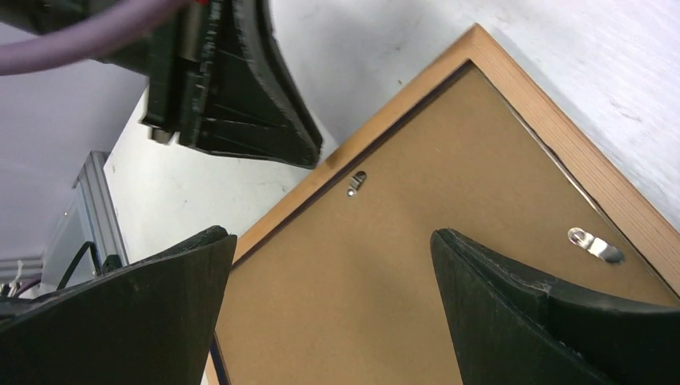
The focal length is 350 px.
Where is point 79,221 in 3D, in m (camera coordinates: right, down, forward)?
(-0.415, 0.048, 0.554)

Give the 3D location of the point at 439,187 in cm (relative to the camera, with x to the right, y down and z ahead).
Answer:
(6.5, -0.3, 21.9)

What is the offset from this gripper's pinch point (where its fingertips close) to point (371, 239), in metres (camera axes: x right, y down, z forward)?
(0.027, 0.015, 0.096)

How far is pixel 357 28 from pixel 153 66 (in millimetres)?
162

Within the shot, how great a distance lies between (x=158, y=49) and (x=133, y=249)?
0.37m

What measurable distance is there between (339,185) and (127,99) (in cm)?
42.8

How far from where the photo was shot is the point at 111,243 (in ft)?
1.58

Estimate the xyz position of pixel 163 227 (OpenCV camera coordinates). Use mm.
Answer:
(-208, 42, 413)

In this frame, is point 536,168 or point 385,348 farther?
point 385,348

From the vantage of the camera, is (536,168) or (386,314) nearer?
(536,168)

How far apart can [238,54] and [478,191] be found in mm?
152

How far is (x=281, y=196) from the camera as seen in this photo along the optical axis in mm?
301

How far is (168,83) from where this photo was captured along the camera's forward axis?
0.566 ft

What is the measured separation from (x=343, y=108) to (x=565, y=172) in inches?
6.15

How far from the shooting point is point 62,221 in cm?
60.5

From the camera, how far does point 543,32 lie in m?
0.19

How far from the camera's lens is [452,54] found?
212mm

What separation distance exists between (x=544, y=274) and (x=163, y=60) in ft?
0.58

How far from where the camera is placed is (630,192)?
15.6 cm

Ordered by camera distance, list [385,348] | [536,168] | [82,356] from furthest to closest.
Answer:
[385,348] → [536,168] → [82,356]

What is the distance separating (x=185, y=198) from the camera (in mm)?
391

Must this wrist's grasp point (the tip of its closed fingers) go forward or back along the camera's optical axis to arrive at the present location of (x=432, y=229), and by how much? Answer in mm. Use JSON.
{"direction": "forward", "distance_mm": 70}

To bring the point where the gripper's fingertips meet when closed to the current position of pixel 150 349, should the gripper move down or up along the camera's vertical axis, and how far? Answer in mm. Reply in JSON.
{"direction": "down", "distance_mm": 21}

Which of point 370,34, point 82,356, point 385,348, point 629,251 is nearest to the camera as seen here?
point 82,356

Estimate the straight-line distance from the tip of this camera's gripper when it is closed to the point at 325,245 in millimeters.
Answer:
121

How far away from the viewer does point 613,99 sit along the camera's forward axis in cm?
17.2
